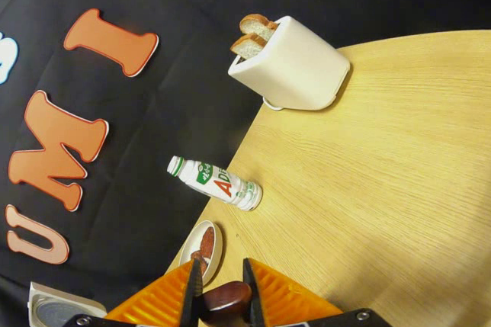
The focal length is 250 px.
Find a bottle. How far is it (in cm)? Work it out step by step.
Pixel: (207, 177)
Opposite edges: (169, 164), (260, 200)
Apparent size = sqrt((260 - 169)^2 + (200 - 164)^2) = 98 px
True size: about 17.0 cm
Distance = focal length * true size / apparent size = 250 * 17.0 / 98 = 43.4 cm
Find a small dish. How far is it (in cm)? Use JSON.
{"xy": [194, 238], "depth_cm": 58.3}
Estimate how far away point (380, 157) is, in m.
0.234
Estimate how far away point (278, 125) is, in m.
0.507
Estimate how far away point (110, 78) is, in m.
0.642
